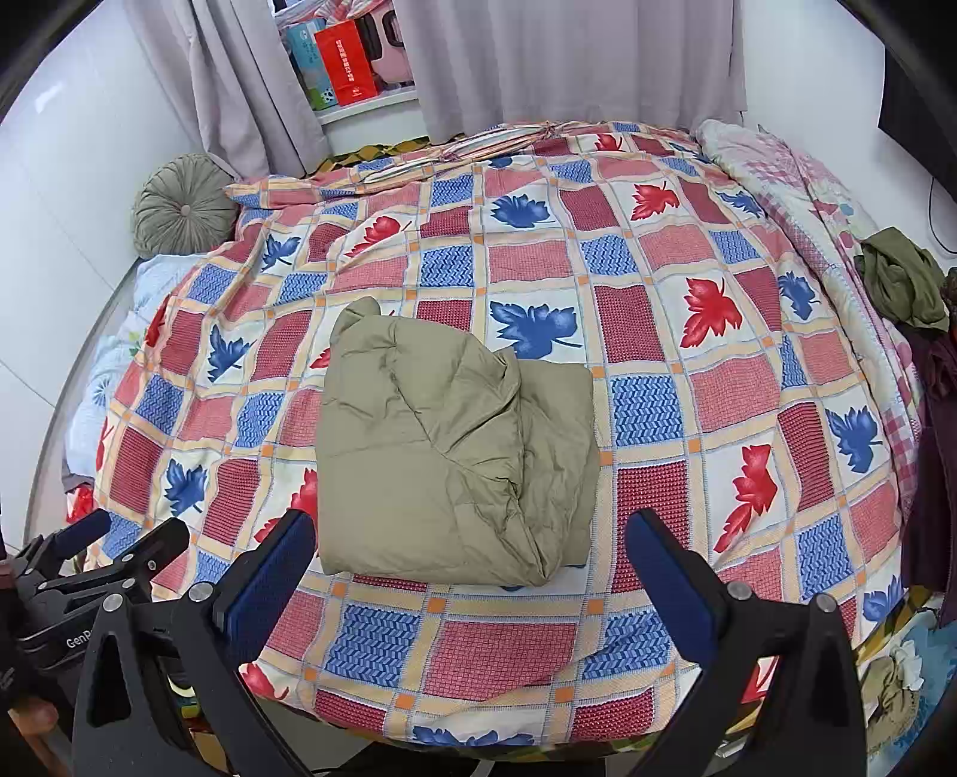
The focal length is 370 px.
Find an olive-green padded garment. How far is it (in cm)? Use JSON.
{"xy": [456, 454], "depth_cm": 34.7}
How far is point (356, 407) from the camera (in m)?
0.387
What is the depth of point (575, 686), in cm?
28.7
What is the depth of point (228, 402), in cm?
56.8
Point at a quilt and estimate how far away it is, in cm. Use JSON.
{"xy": [599, 247], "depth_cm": 59.6}
